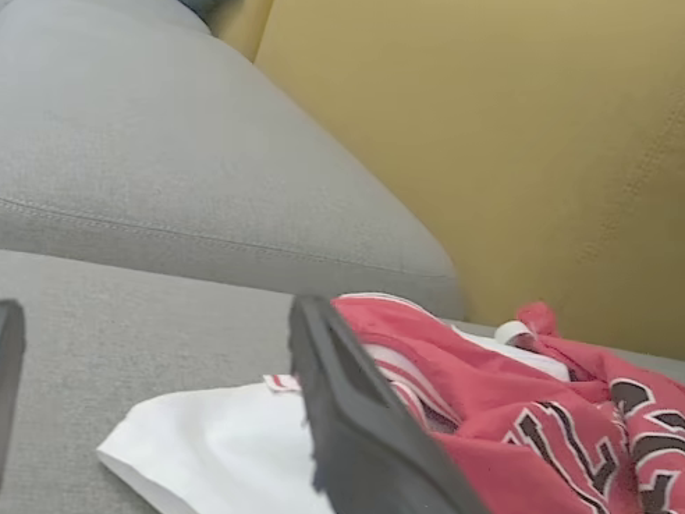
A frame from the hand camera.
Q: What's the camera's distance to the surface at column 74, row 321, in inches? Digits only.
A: 13.9
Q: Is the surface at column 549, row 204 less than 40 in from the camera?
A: Yes
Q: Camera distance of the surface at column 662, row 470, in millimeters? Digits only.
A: 324
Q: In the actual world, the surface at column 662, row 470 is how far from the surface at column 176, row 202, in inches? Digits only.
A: 17.2
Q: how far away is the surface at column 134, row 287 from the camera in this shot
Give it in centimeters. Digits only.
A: 41.6
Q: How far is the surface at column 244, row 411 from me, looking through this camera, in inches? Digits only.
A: 12.0
